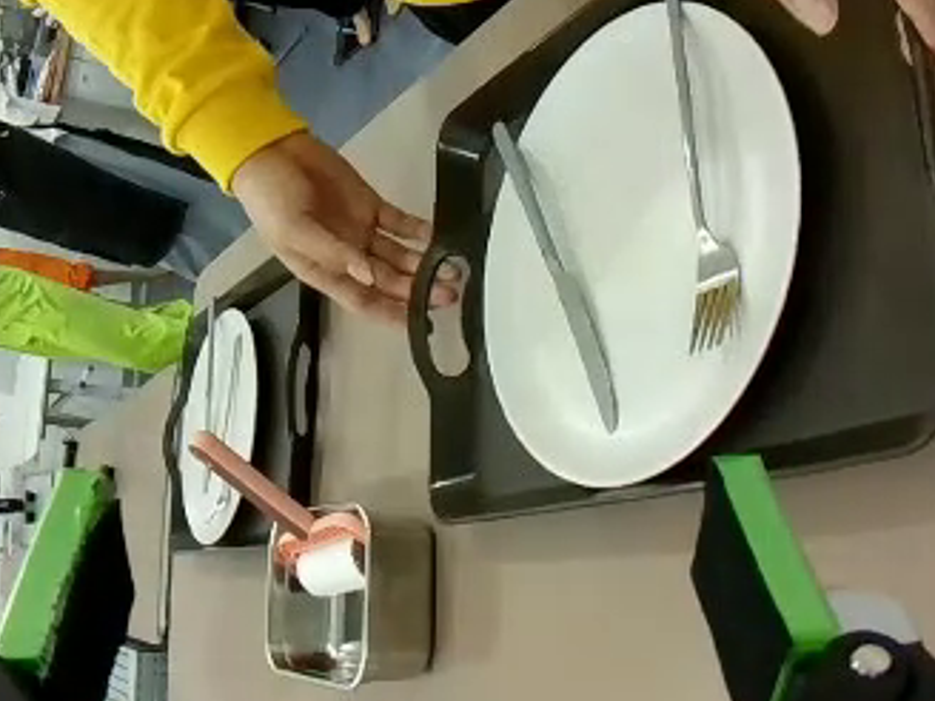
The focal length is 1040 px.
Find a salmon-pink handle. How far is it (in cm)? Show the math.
Pixel: (209, 445)
Edges: (194, 438), (309, 530)
Span in the image = sqrt((309 - 194)^2 + (530 - 438)^2) = 147 px
Real span: about 10.7 cm
Depth = focal length * real span / span in the image = 1040 * 10.7 / 147 = 75.7 cm
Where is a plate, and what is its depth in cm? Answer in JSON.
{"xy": [602, 138], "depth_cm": 60.4}
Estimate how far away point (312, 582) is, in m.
0.744
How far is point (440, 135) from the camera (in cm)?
72.3
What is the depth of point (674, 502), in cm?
49.0
